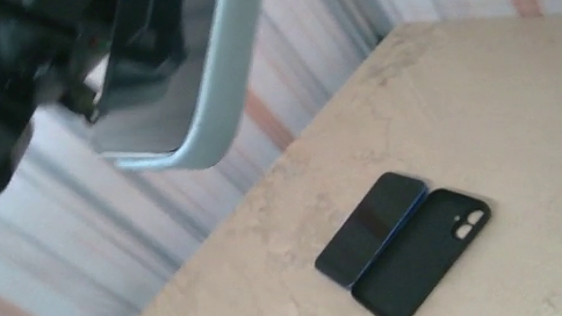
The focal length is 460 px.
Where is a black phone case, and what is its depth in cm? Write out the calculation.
Pixel: (423, 251)
Edges: (373, 312), (468, 196)
Span in the image = √((468 − 373)² + (312 − 196)²) = 150 px
Real span ≈ 15.0 cm
Distance from the camera = focal length × real span / span in the image = 460 × 15.0 / 150 = 46.0 cm
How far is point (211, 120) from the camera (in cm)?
10.2
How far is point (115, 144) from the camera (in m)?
0.139
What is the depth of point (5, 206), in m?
0.687
